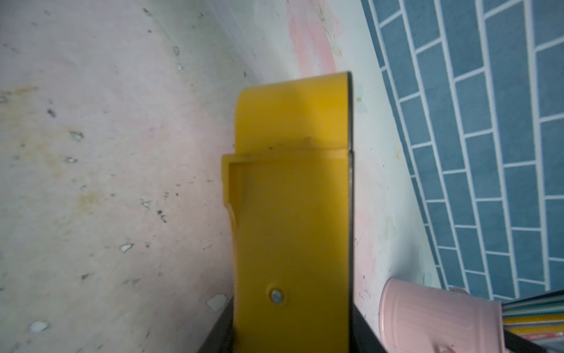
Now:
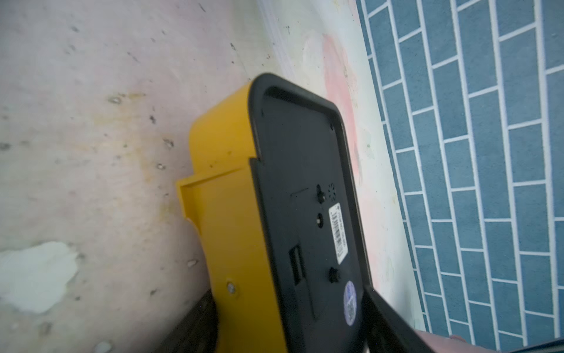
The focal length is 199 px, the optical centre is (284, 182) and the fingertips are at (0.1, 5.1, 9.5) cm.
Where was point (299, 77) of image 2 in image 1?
[249, 32]
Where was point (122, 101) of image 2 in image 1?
[8, 99]
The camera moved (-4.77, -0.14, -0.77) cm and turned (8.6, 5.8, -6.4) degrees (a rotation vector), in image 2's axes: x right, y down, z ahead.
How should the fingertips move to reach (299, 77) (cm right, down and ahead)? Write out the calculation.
In image 1: (249, 32)
Lens distortion: small
With the camera's turn undone = (249, 32) rotated by (-8.6, -5.8, 6.4) degrees = (246, 69)
Disparity in x = 246 - 299 = -53 px
Pixels from centre = 246 - 284 = -38 px
Depth = (focal length * move right - pixels from centre * move ahead) / disparity = (199 * (-4.77) - (-38) * (-0.77)) / (-53) = (-949.23 - 29.26) / (-53) = -978.49 / (-53) = 18.5 cm
Right of the camera: about 1.5 cm
Down from the camera: about -9.1 cm
From the fingertips = (right, down, depth) - fingertips = (1.5, -9.1, 18.5) - (0.1, 5.1, 9.5) = (1.4, -14.2, 9.0) cm
Between the fingers? no
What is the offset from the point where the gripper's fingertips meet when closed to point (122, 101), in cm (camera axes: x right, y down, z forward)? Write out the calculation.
In image 1: (8, 99)
Lens distortion: small
With the camera's turn undone = (8, 99) rotated by (-8.6, -5.8, 6.4) degrees = (-27, 89)
Disparity in x = -27 - 122 = -149 px
Pixels from centre = -27 - 284 = -311 px
Depth = (focal length * move right - pixels from centre * move ahead) / disparity = (199 * (-4.77) - (-311) * (-0.77)) / (-149) = (-949.23 - 239.47) / (-149) = -1188.7 / (-149) = 8.0 cm
Right of the camera: about -6.5 cm
Down from the camera: about -3.1 cm
From the fingertips = (right, down, depth) - fingertips = (-6.5, -3.1, 8.0) - (0.1, 5.1, 9.5) = (-6.6, -8.2, -1.5) cm
Between the fingers? no
